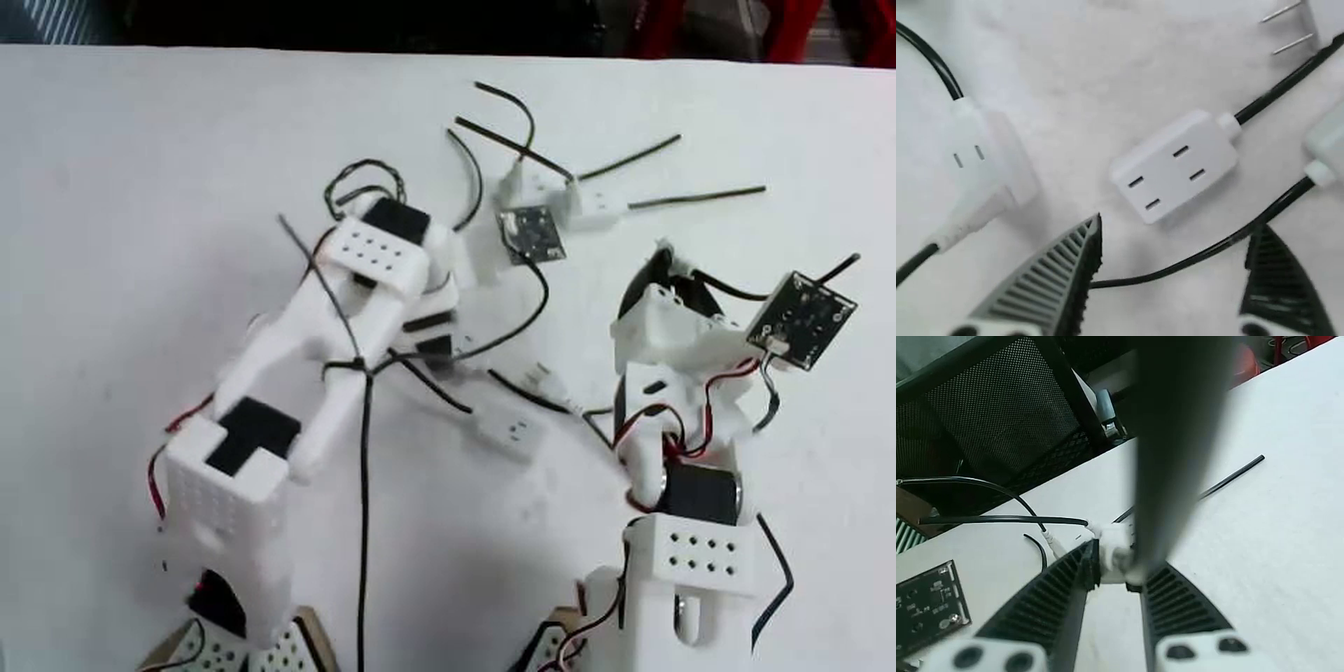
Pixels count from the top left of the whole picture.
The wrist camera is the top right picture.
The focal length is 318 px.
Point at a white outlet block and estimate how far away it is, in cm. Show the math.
Position in the image: (1176, 165)
Edge pixels: (1125, 198), (1238, 123)
Span in pixels = sqrt((1238 - 1125)^2 + (198 - 123)^2) = 136 px
True span ≈ 5.3 cm
Depth = focal length * true span / span in pixels = 318 * 5.3 / 136 = 12.4 cm
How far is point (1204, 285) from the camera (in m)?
0.156
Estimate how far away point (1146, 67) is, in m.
0.121
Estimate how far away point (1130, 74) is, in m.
0.123
